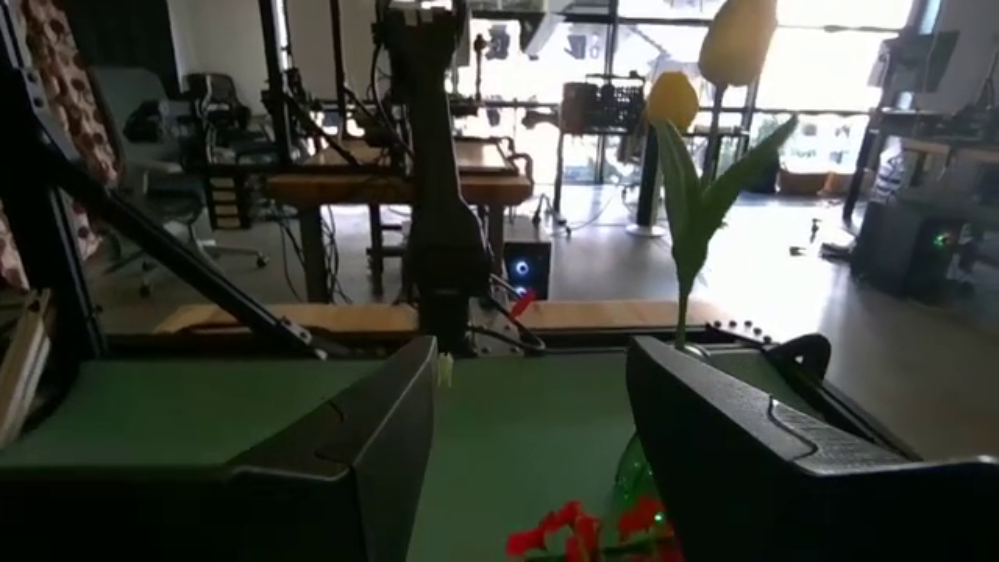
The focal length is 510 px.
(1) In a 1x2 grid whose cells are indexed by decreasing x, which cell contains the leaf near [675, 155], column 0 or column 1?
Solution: column 0
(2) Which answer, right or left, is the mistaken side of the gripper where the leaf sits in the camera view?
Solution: left
